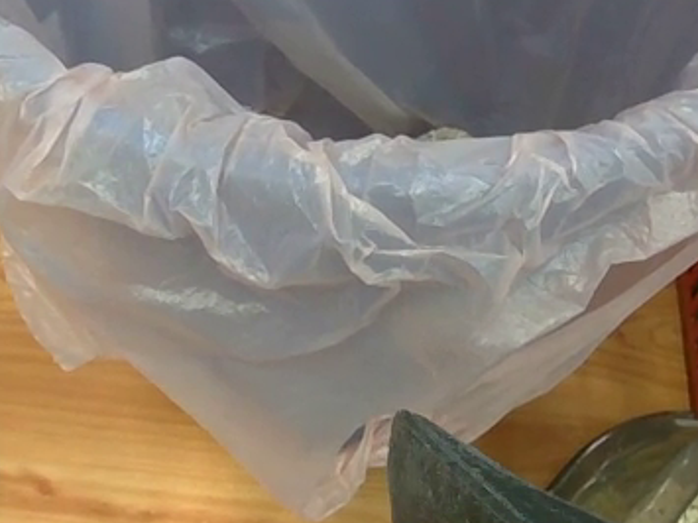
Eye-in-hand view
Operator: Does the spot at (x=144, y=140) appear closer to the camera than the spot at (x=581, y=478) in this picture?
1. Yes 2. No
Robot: 1. Yes
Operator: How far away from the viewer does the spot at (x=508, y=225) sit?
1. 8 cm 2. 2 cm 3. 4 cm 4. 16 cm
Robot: 4. 16 cm
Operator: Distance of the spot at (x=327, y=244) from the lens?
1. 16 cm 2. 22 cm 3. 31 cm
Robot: 1. 16 cm
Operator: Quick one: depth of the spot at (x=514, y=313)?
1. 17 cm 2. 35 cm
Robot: 1. 17 cm
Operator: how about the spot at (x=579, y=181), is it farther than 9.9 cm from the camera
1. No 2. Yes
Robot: 2. Yes
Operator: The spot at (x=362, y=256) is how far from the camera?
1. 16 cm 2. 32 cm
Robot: 1. 16 cm
